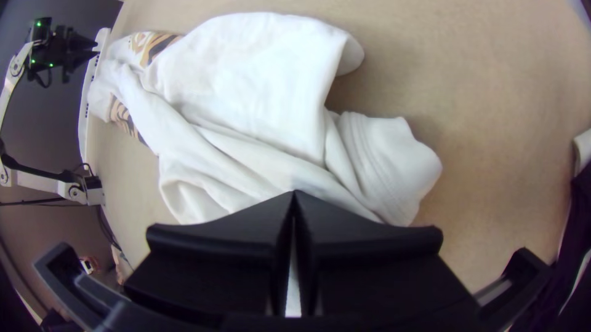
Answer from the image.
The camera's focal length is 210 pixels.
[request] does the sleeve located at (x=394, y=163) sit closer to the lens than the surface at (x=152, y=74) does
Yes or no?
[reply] yes
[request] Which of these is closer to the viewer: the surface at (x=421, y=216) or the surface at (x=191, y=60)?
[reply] surface at (x=421, y=216)
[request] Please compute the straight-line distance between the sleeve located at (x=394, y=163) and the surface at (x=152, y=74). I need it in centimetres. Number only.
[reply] 21.2
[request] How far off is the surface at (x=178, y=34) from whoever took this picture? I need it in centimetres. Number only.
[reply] 21.0
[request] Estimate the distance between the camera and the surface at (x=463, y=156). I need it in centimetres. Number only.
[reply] 9.9
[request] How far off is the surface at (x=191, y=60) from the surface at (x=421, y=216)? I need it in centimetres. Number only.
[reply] 20.2
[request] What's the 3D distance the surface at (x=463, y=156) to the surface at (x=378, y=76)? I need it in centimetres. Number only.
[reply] 7.5
